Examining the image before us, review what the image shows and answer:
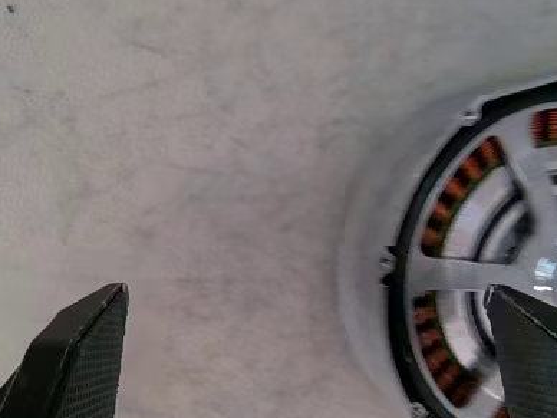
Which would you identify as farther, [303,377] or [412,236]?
[303,377]

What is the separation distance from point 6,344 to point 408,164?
9.7cm

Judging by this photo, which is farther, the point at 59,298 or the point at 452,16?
the point at 452,16

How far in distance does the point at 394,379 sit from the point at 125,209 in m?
0.070

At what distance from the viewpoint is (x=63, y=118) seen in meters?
0.121

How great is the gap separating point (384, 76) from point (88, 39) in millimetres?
70

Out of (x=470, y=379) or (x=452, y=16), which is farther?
(x=452, y=16)

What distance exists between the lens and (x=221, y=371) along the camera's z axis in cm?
13.6

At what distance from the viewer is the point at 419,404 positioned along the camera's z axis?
0.120m

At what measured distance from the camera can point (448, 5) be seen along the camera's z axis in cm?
14.4

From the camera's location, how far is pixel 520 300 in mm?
96

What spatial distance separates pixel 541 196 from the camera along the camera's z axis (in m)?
0.123

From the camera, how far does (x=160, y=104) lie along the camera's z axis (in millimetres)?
126

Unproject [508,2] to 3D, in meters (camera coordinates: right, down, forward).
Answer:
(0.059, -0.053, 0.149)

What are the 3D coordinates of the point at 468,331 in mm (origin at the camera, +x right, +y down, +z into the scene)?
(41, 26, 123)

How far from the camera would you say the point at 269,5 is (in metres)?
0.131

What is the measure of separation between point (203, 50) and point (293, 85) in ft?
0.074

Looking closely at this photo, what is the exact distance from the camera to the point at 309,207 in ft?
0.454

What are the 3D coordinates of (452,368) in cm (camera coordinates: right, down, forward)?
(3.7, 3.4, 12.3)
